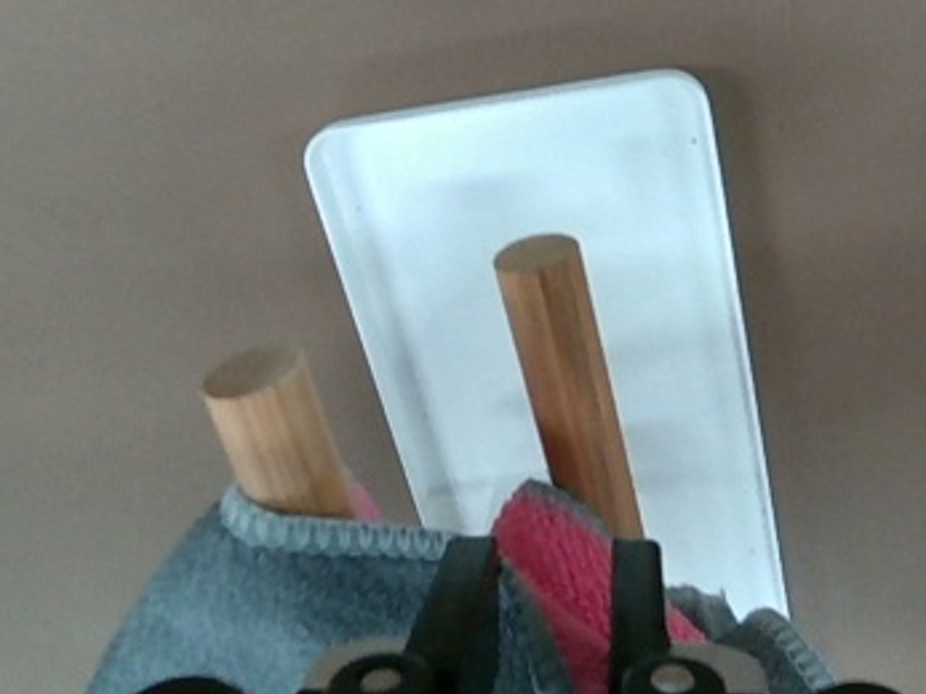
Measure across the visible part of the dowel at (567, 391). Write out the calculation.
Real size ≈ 1.4 cm
Edge pixels: (529, 402), (609, 381)
Size in pixels = √((609 - 529)² + (402 - 381)²) = 83 px
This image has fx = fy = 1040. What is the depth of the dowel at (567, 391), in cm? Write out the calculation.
Distance from the camera = focal length × real size / size in pixels = 1040 × 1.4 / 83 = 17.5 cm
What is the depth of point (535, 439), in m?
0.307
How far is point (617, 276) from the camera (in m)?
0.283
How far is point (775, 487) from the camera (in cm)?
31.3
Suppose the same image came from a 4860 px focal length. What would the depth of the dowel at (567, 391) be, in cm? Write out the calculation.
Distance from the camera = focal length × real size / size in pixels = 4860 × 1.4 / 83 = 82.0 cm
